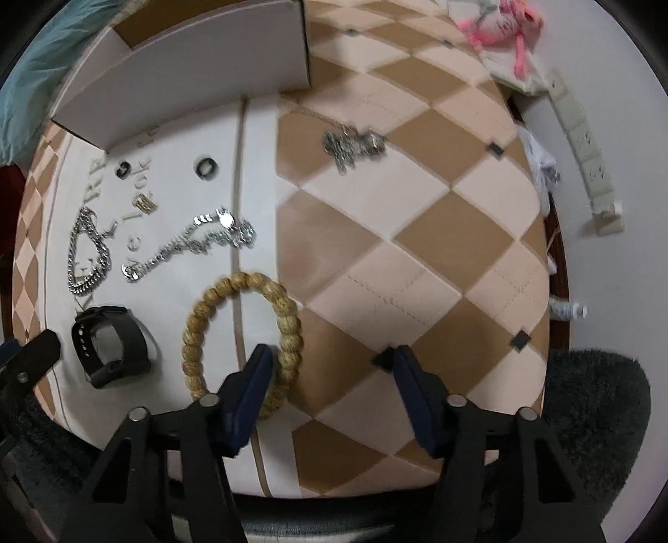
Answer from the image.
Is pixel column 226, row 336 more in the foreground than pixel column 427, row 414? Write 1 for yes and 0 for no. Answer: 0
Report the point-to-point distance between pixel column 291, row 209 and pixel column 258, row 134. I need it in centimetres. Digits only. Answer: 5.4
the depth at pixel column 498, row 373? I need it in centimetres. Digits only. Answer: 12.2
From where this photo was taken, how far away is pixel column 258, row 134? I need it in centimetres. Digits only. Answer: 12.8
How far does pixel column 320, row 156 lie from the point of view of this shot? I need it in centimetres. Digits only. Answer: 12.7
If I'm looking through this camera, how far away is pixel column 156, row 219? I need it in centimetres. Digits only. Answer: 12.6
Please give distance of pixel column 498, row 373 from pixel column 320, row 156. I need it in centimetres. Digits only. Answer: 16.1
